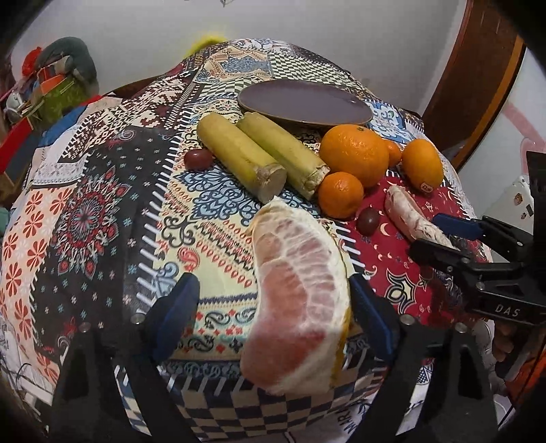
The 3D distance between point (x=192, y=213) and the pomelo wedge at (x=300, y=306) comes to 10 cm.
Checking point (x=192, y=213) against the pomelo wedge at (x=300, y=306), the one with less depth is the pomelo wedge at (x=300, y=306).
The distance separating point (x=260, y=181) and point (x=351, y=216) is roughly 8 cm.
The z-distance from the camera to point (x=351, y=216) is 16 cm.
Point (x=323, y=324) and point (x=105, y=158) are 23 cm apart.
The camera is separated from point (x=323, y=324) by 9 cm.
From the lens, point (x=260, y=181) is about 15 cm away.
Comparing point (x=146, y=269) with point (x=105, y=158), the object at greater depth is point (x=105, y=158).
